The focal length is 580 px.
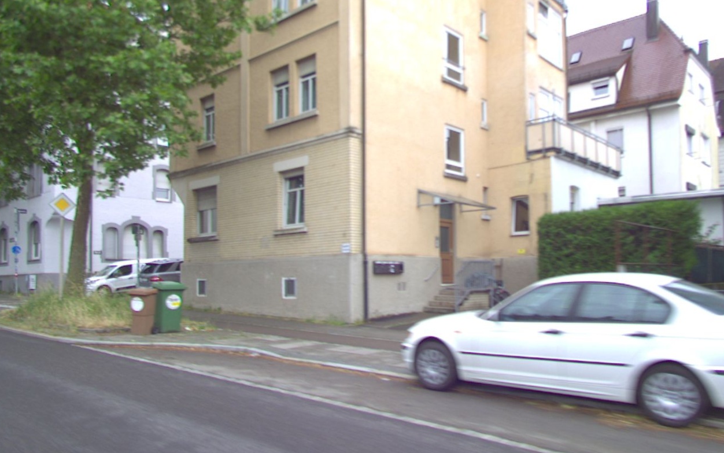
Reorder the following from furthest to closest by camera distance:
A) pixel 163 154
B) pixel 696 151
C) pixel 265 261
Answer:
pixel 696 151, pixel 265 261, pixel 163 154

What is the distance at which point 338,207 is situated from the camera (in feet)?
53.0

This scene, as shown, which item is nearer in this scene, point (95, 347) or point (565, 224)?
point (95, 347)

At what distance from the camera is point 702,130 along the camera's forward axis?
102 ft

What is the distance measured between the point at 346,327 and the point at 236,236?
6.16m

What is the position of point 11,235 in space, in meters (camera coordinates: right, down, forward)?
(-21.03, 0.54, 35.88)

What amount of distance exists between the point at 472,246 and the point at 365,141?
6.11 m

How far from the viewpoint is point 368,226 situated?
16264 mm

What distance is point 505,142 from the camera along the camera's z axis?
20.6m

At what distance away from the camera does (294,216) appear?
20.6 meters

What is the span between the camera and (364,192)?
52.5 ft

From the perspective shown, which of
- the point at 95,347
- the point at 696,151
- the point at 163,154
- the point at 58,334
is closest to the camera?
the point at 95,347

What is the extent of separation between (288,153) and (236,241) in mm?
3690

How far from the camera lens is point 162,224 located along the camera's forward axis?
35450 millimetres

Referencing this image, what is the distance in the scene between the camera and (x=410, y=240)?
57.7 ft

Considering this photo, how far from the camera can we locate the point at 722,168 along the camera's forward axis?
1446 inches

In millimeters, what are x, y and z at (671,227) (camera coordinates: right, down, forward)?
(8142, 30, 14805)

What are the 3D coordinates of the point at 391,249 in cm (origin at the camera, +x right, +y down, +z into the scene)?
(88, 64, 1692)

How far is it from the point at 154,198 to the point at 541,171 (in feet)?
79.4

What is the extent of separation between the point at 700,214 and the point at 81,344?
14.7 metres

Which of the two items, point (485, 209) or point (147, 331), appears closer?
point (147, 331)

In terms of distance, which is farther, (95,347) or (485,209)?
(485,209)

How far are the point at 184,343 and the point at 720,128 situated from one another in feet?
113
